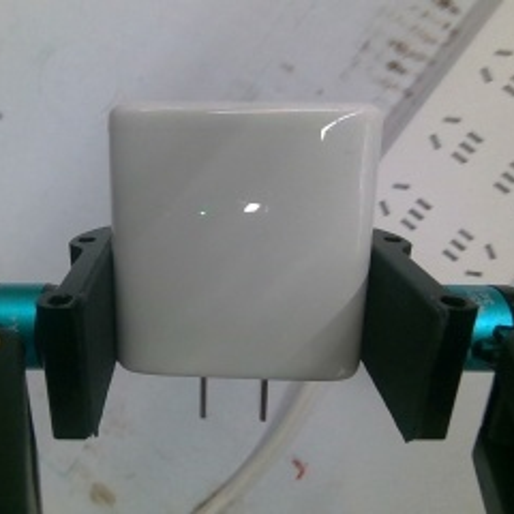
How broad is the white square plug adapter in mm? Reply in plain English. 48 mm, roughly.
